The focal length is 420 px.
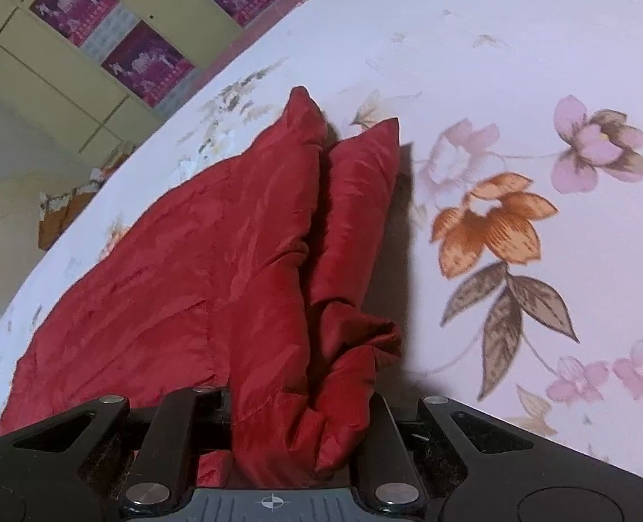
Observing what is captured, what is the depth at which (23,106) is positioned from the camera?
81.91 inches

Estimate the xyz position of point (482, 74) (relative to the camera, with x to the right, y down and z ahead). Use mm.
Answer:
(113, -128, 260)

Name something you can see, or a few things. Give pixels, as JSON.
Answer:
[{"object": "jacket", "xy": [188, 286]}]

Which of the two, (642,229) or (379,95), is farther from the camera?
(379,95)

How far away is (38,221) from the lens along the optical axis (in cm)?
180.4

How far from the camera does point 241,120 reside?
0.488 meters

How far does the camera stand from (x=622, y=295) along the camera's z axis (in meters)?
0.138

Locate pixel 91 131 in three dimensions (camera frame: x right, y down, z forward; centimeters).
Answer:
(-144.4, -84.1, 234.9)

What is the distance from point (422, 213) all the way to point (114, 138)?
2.699 meters

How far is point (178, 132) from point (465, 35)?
478 mm

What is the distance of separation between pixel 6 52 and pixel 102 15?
0.660m

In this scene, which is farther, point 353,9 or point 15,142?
point 15,142

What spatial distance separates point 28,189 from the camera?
1.846 m

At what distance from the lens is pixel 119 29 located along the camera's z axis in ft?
6.570

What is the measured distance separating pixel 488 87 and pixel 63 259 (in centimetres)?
74.8

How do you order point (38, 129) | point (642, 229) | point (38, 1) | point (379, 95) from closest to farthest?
1. point (642, 229)
2. point (379, 95)
3. point (38, 1)
4. point (38, 129)

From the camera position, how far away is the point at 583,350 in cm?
13.8

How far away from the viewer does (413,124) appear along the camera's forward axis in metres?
0.277
